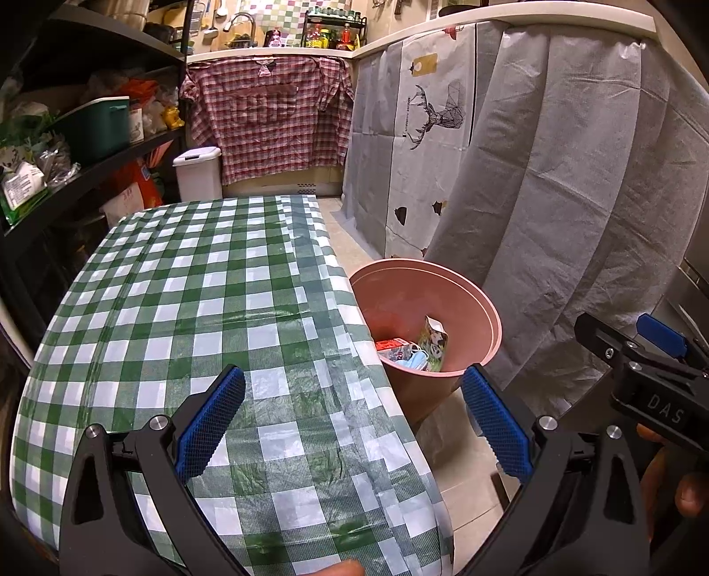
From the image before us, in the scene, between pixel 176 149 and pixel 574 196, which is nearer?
pixel 574 196

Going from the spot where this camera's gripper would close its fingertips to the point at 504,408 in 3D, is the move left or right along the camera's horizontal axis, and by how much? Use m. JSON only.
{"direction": "right", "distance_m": 0.050}

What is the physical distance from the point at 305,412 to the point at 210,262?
0.883 ft

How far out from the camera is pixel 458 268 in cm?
53.4

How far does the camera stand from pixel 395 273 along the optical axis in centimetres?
48.7

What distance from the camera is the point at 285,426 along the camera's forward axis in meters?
0.20

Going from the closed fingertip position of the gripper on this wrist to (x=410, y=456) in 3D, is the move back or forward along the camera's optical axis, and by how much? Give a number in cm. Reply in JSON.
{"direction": "forward", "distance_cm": 5.1}

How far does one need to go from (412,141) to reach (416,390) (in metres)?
0.63

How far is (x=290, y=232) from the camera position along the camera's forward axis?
0.45 m

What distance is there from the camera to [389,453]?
0.18m

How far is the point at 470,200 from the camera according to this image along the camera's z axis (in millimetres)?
464

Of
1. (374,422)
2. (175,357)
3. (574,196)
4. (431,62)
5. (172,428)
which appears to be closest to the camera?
(172,428)

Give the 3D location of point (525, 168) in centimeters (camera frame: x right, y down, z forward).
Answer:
(29.4, -20.9, 37.1)

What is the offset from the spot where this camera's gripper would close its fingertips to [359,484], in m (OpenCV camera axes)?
(0.003, 0.110, 0.034)

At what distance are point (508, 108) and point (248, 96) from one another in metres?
1.12

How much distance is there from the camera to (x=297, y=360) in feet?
0.83

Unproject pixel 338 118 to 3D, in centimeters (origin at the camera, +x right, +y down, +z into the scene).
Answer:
(-8.2, -82.9, 114.5)

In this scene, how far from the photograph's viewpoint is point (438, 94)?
0.51 m

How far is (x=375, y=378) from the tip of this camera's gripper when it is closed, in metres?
0.12

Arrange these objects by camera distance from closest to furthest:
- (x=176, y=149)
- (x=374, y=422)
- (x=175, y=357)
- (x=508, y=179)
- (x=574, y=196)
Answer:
(x=374, y=422) → (x=175, y=357) → (x=574, y=196) → (x=508, y=179) → (x=176, y=149)

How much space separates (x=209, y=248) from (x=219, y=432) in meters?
0.38

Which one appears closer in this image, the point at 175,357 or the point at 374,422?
the point at 374,422

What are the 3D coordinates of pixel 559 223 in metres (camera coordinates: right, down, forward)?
(0.309, -0.098, 0.320)

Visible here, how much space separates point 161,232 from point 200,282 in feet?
0.70

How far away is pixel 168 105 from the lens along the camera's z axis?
0.80 metres

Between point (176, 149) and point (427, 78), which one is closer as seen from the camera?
point (427, 78)

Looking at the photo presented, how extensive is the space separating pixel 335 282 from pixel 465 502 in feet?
1.61
